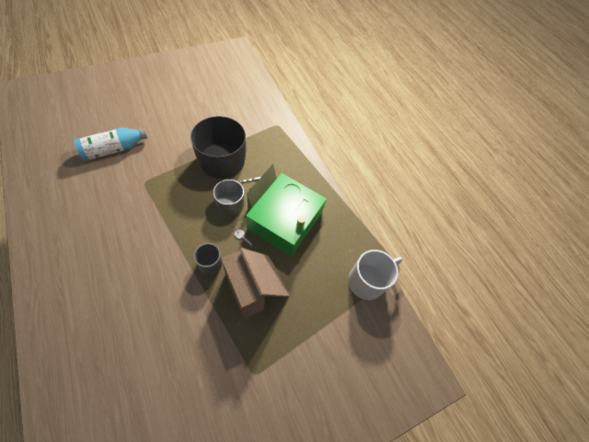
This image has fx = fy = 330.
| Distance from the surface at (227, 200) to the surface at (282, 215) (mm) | 179 millimetres |
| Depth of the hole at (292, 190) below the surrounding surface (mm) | 3 millimetres |
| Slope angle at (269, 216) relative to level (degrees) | 0° |
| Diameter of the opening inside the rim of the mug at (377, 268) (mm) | 87 millimetres |
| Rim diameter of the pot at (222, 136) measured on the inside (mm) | 141 millimetres |
